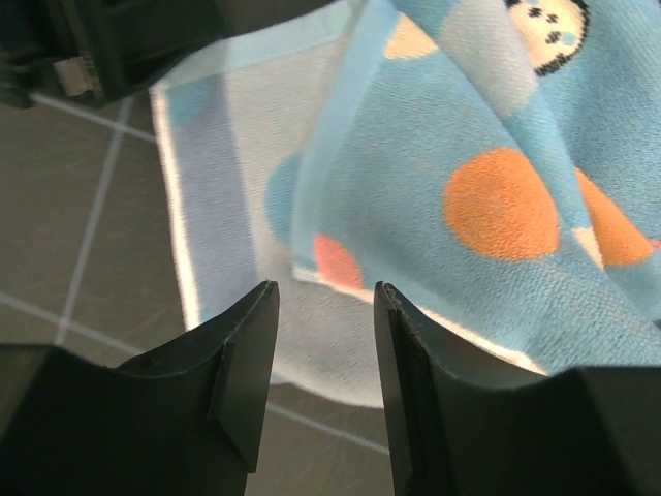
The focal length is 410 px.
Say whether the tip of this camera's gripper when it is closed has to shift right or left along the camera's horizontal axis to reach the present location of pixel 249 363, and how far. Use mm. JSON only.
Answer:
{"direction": "left", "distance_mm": 18}

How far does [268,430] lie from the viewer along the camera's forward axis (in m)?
0.209

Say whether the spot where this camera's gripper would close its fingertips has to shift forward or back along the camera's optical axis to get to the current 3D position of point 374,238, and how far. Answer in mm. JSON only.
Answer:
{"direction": "forward", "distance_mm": 21}

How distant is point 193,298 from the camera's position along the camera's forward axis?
0.668 ft

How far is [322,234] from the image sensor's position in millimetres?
179

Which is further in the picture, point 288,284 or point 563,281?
point 288,284

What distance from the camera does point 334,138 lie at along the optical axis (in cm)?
17.3

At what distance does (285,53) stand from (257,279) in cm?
10.7

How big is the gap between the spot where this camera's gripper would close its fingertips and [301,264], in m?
0.041

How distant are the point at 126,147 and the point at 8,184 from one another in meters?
0.070

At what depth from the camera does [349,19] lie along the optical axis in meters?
0.180

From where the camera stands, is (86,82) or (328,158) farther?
(328,158)

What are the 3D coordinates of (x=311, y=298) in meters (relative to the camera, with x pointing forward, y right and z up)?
(0.200, -0.010, -0.025)

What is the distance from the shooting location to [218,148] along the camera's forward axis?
19.8 cm

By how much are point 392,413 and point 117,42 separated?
0.481ft

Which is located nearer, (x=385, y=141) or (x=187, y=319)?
(x=385, y=141)

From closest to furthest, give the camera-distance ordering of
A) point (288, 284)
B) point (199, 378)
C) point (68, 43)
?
point (199, 378), point (68, 43), point (288, 284)

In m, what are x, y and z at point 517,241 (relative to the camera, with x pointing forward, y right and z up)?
(0.145, 0.067, 0.002)

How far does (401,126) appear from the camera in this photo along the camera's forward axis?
163 mm

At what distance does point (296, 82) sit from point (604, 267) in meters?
0.154

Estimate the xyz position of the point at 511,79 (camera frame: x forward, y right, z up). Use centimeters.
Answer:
(15.1, 6.8, 6.4)

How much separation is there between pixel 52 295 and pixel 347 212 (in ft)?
0.548

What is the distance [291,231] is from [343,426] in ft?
0.333

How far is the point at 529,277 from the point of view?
0.473ft

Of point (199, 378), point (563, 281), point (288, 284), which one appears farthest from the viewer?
point (288, 284)

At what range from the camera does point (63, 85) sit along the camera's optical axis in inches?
4.72

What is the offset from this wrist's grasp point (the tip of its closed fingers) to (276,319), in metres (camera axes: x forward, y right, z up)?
(-0.006, -0.017, -0.008)
